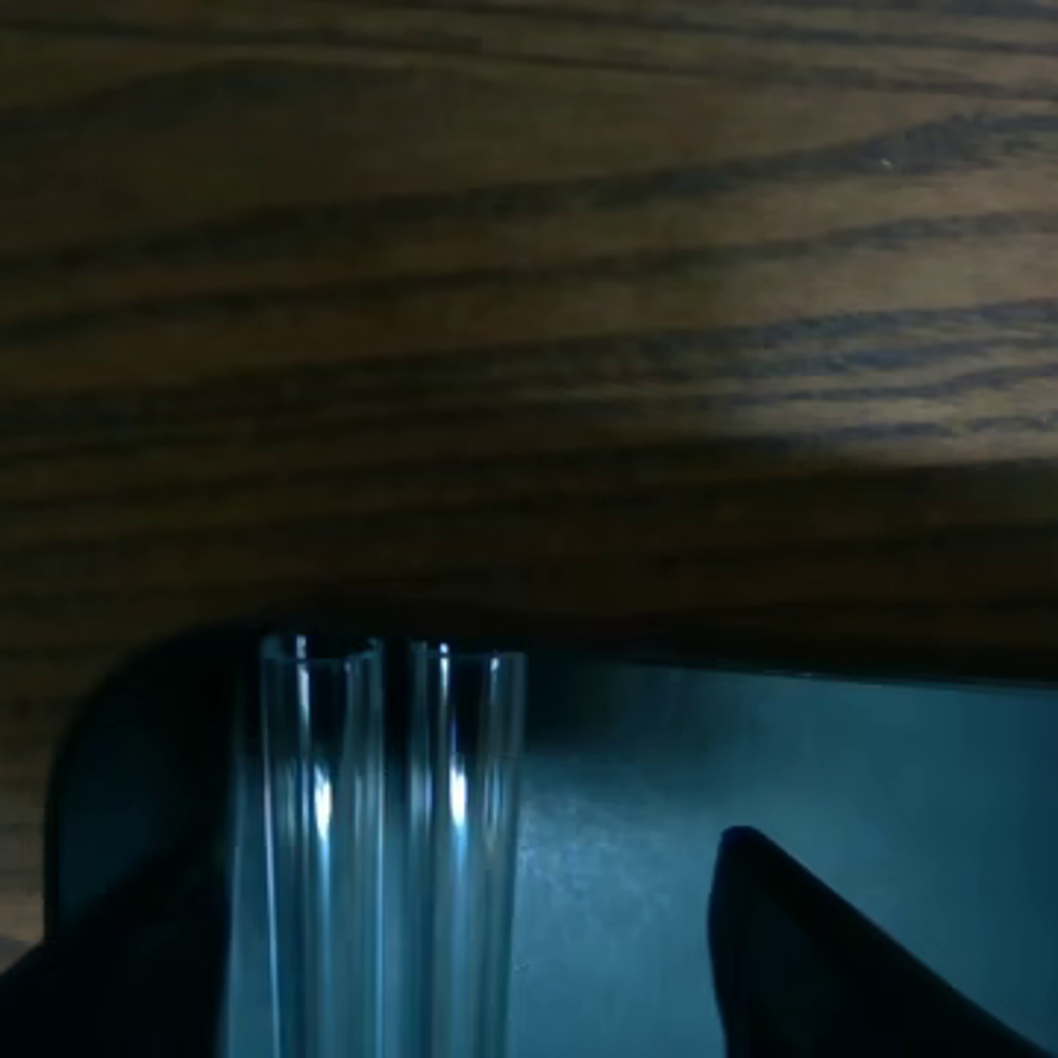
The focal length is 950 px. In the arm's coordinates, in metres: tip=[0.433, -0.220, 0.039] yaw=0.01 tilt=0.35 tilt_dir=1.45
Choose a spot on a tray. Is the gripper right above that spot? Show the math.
Tray: pixel (1012, 853)
Going straight down, the gripper lands at: (457, 738)
Gap right in the picture ~ 0.087 m
Gap up in the picture ~ -0.018 m
Picture right, in the arm's axes = (cos(yaw), sin(yaw)) = (cos(0.01), sin(0.01)) = (1.000, 0.010)
Picture up, in the arm's axes = (-sin(yaw), cos(yaw)) = (-0.010, 1.000)
Move = gap right * picture right + gap up * picture up = 0.087 * (1.000, 0.010) + (-0.018) * (-0.010, 1.000) = (0.087, -0.017) m
Target = tip + move = (0.433, -0.220) + (0.087, -0.017) = (0.520, -0.237) m
Distance to move = sqrt(0.087**2 + (-0.017)**2) = 0.089 m
Lined up (within 0.02 m)? 0.089 >= 0.02, so no
